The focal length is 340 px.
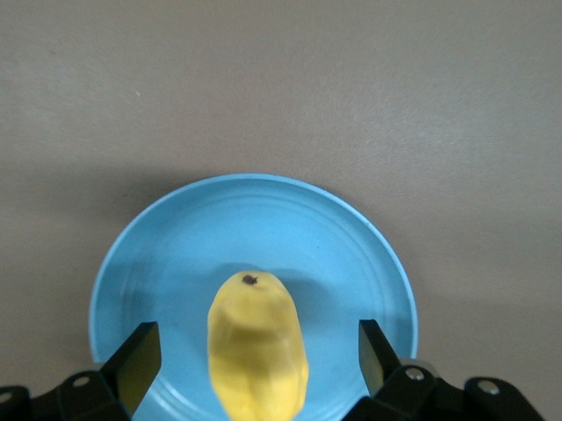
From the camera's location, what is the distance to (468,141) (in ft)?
0.668

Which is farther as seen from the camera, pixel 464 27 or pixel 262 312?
pixel 464 27

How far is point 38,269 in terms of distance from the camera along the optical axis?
222 millimetres

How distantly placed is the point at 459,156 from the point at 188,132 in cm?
16.6

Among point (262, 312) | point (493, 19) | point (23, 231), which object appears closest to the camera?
point (262, 312)

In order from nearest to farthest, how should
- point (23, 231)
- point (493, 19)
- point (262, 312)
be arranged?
point (262, 312), point (493, 19), point (23, 231)

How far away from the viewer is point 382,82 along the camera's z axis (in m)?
0.201

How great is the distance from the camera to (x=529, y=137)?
20.2 centimetres

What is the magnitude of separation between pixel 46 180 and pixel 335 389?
0.745 feet

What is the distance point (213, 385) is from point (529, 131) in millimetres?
227

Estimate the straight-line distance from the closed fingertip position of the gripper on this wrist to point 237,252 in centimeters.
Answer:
6.1

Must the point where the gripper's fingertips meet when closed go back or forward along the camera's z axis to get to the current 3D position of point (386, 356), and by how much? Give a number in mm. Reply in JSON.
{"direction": "back", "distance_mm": 42}

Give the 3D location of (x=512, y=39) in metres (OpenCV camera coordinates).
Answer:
(0.134, -0.101, 0.196)

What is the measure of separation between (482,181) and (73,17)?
26.8 cm

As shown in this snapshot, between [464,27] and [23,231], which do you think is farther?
[23,231]

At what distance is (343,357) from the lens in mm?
212

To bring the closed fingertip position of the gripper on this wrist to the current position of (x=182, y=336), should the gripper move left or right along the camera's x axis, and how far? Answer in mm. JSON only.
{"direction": "left", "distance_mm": 54}

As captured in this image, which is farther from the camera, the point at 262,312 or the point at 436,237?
the point at 436,237

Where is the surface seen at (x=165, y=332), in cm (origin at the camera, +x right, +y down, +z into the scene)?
(-7.6, 7.8, 21.7)

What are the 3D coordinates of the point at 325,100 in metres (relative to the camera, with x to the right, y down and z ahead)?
(0.025, -0.067, 0.204)

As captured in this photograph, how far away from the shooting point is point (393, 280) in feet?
0.639

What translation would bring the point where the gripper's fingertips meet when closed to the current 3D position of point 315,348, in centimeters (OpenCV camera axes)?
(3.1, 2.7, 5.0)

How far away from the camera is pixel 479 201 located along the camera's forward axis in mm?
207

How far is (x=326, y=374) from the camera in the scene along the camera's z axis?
0.702ft

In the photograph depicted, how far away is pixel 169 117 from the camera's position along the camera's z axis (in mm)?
208

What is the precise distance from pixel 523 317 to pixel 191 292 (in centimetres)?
21.1

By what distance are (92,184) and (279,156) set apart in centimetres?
12.0
